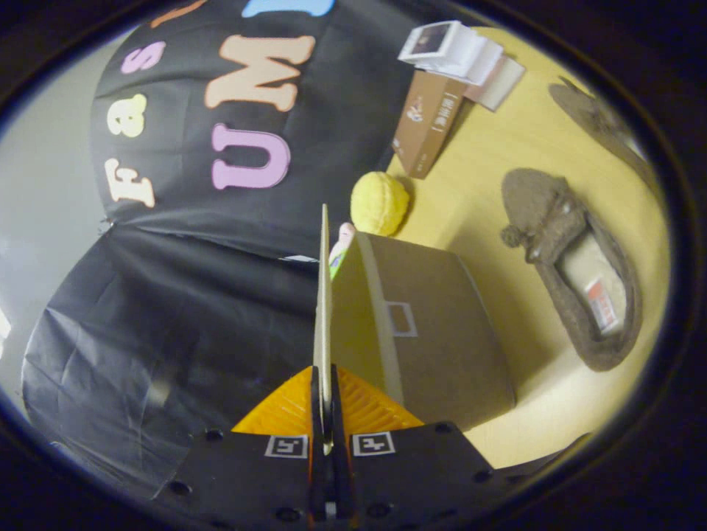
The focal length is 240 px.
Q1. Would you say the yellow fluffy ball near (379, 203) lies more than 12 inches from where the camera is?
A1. Yes

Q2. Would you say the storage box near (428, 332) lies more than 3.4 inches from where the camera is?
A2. Yes

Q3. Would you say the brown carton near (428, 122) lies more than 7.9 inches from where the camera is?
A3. Yes

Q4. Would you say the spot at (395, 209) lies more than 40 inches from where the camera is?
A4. No

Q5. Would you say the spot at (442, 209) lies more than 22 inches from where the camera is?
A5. No

